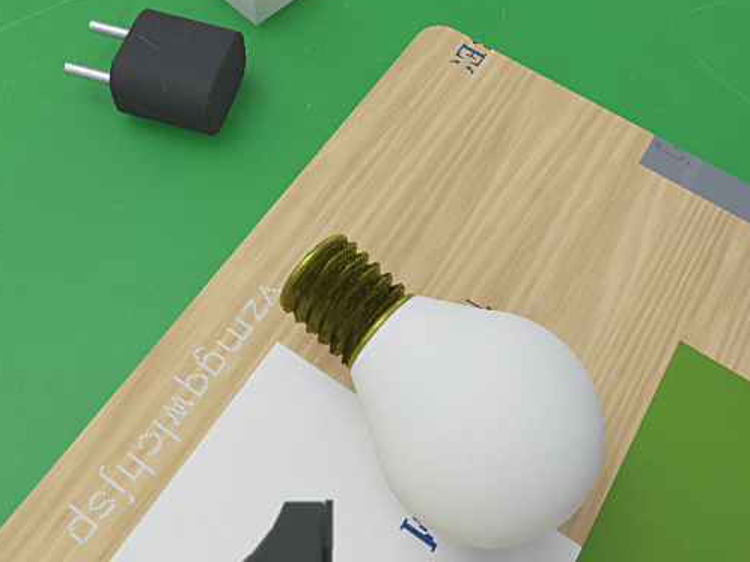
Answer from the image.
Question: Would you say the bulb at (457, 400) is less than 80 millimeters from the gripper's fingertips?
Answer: Yes.

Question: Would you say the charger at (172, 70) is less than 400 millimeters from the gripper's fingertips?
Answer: Yes.

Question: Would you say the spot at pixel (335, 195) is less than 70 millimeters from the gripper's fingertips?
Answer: No.

